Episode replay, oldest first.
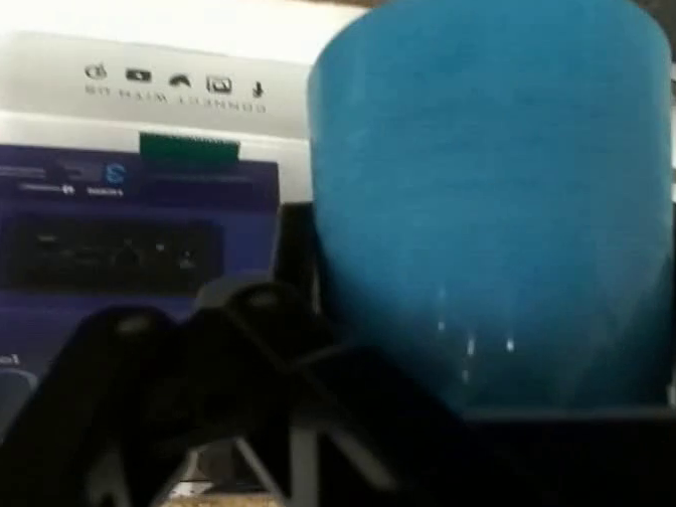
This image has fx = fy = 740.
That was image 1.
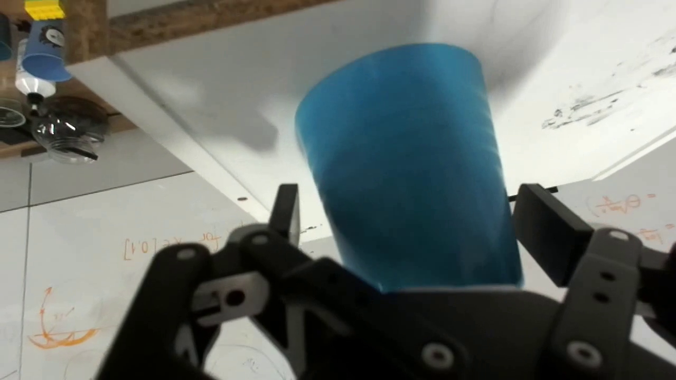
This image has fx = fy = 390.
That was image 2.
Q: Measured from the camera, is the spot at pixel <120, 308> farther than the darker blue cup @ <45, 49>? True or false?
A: True.
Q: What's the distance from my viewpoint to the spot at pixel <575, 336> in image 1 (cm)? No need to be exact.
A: Looks like 11 cm.
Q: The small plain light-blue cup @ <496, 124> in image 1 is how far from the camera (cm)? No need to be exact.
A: 12 cm from the camera.
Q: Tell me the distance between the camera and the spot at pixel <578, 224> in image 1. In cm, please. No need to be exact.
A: It's 12 cm away.
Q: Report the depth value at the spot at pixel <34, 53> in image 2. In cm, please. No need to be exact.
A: It's roughly 92 cm from the lens.
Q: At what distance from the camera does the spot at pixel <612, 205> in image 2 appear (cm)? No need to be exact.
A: 95 cm, roughly.
